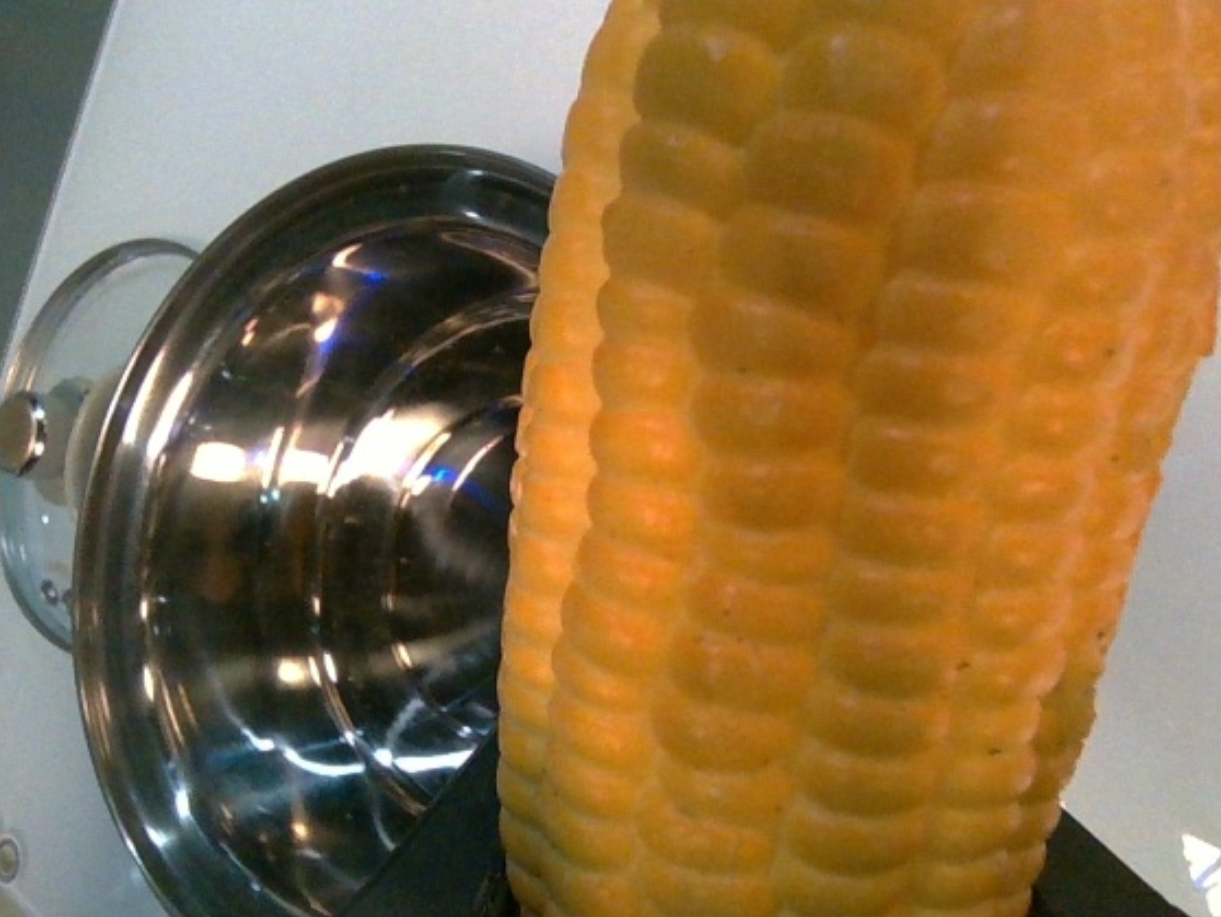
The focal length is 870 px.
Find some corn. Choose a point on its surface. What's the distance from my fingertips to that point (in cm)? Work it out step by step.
Where the fingertips would meet: at (721, 694), depth ≈ 10.0 cm
Corn: at (893, 219), depth ≈ 5.5 cm
Forward = object depth - fingertip depth = 5.5 - 10.0 = -4.5 cm
Right of the fingertips ≈ 0.7 cm
Down from the fingertips ≈ -4.0 cm
Straight-line distance = sqrt(forward^2 + right^2 + down^2) = sqrt((-4.5)^2 + 0.7^2 + (-4.0)^2) = 6.1 cm
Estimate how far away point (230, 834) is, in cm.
28.8
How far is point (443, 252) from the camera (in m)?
0.28
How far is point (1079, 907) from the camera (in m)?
0.06
